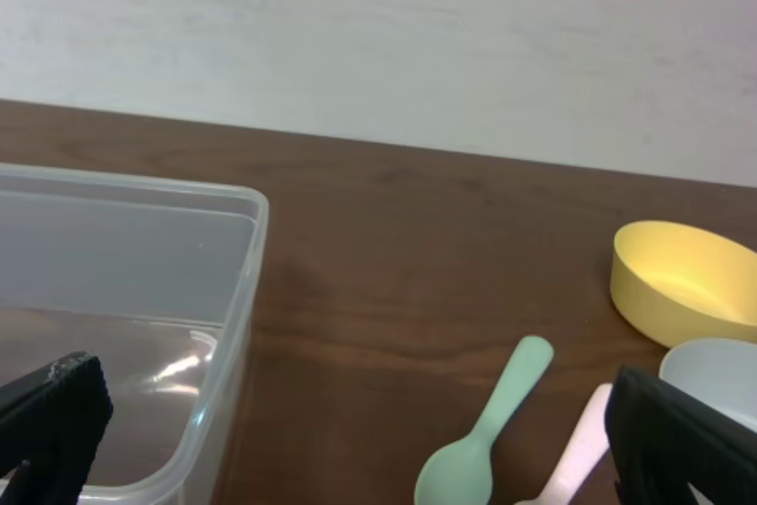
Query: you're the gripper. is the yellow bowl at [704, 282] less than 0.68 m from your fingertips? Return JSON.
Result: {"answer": true}
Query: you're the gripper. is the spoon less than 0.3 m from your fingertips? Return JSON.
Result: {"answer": true}
